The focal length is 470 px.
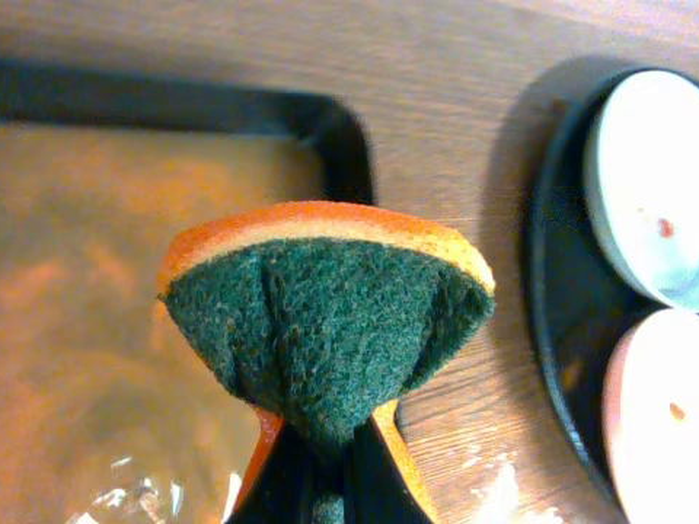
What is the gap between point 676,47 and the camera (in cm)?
44.0

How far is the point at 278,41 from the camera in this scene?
25.4 centimetres

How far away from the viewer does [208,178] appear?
222mm

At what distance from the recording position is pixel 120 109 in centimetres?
19.7

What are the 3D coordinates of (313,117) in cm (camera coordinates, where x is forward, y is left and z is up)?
(22.6, 1.7, 6.9)

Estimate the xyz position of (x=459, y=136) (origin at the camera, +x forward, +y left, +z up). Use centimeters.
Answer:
(30.3, -7.0, 8.0)

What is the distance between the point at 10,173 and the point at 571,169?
336 millimetres

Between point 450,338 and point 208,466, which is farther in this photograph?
point 208,466

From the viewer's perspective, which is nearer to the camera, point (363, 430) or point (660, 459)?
point (363, 430)

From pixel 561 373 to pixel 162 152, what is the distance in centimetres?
27.3

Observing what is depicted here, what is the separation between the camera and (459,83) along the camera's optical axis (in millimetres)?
310

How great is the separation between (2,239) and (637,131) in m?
0.426

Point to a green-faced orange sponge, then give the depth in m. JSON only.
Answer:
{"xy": [325, 328], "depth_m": 0.073}

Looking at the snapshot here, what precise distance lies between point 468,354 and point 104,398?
7.64 inches

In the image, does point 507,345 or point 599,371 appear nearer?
point 507,345

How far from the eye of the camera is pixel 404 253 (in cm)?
7.0

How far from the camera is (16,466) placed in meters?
0.173

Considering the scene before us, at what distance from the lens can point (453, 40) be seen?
313 millimetres
